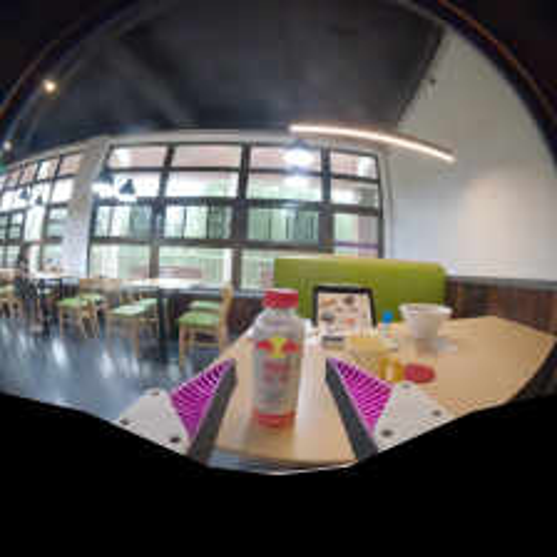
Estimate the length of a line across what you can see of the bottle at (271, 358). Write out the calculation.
Real size ≈ 6.1 cm
Edge pixels: (252, 358), (302, 358)
Size in pixels = 302 - 252 = 50 px
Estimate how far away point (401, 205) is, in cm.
259.2
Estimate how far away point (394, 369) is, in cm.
29.6
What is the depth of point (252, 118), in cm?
271.9
